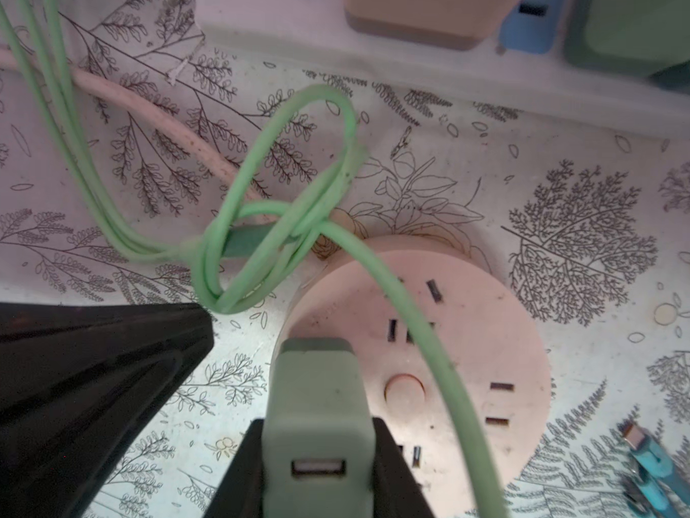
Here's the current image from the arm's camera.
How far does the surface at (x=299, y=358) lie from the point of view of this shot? approximately 10.0 centimetres
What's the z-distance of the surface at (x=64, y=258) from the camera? approximately 14.6 centimetres
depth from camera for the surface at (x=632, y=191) approximately 14.1 centimetres
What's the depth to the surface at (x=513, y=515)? approximately 17.3 centimetres
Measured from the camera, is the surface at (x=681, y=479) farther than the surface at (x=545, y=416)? yes
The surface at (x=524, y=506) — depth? approximately 17.1 centimetres
